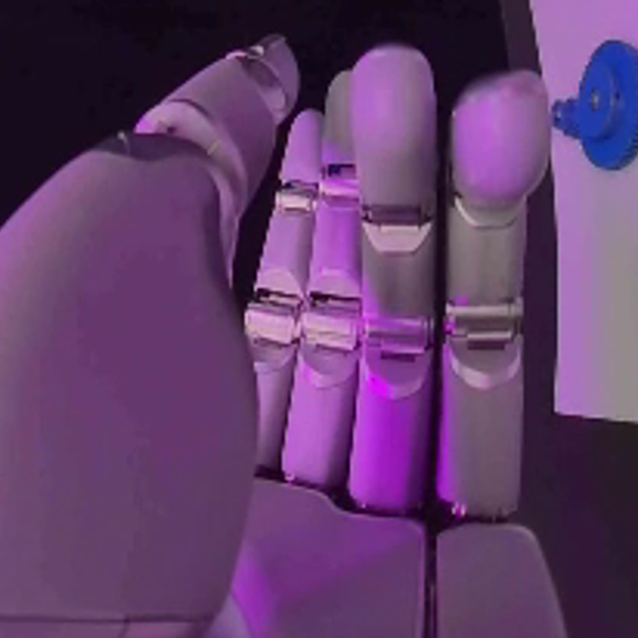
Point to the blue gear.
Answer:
(614, 100)

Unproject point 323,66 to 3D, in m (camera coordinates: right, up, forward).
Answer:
(0.020, 0.338, 0.667)

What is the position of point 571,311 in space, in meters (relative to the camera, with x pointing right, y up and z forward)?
(0.184, -0.002, 0.288)

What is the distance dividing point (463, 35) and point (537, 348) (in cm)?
53.5

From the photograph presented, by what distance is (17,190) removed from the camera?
65.7 cm

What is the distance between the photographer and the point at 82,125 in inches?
26.19

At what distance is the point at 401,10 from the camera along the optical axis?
2.214ft

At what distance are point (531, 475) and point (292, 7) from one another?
0.679 m

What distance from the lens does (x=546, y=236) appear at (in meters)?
0.323

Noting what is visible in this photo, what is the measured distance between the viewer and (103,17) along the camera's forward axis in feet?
2.222

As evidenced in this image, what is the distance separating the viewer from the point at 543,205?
0.325m

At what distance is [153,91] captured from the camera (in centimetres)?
66.6

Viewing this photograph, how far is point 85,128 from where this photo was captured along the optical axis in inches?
26.19
